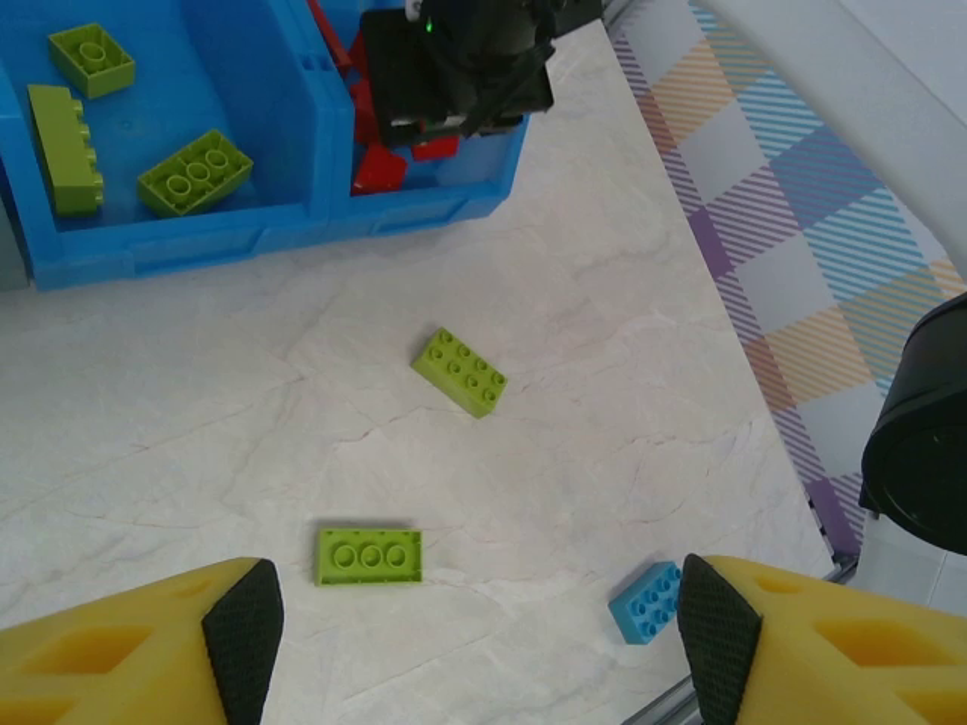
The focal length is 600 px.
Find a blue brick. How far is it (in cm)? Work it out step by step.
Location: (645, 604)
Edges: (634, 583), (667, 622)
Span in pixels = √((667 − 634)² + (622 − 583)²) = 51 px
True span ≈ 3.6 cm
Depth = focal length × true span / span in pixels = 600 × 3.6 / 51 = 42.4 cm
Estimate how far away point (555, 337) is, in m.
0.501
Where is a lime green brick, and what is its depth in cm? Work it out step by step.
Location: (192, 180)
Edges: (150, 208), (238, 150)
Span in pixels = √((238 − 150)² + (208 − 150)²) = 105 px
True span ≈ 6.7 cm
Depth = focal length × true span / span in pixels = 600 × 6.7 / 105 = 38.3 cm
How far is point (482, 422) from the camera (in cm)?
43.3
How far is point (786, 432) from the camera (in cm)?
69.1
